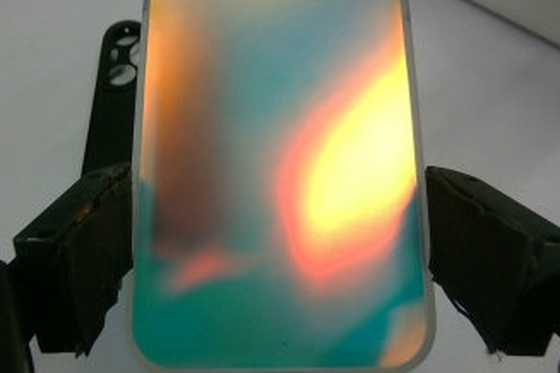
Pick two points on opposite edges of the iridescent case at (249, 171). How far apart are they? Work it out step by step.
True span ~ 6.6 cm
Edges: (136, 171), (420, 171)
Span in the image = 420 - 136 = 284 px
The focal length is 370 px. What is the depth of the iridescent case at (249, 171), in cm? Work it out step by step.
Depth = focal length * true span / span in the image = 370 * 6.6 / 284 = 8.6 cm
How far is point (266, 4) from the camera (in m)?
0.096
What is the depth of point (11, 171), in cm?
21.0
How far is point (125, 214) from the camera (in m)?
0.084
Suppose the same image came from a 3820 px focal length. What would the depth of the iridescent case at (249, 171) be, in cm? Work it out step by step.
Depth = focal length * true span / span in the image = 3820 * 6.6 / 284 = 88.8 cm
